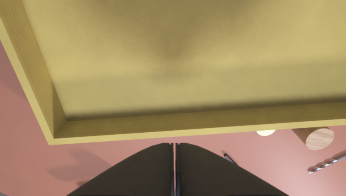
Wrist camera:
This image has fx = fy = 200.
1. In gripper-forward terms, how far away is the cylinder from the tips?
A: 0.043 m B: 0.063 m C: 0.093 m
B: 0.063 m
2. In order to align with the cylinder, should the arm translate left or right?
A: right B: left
A: right
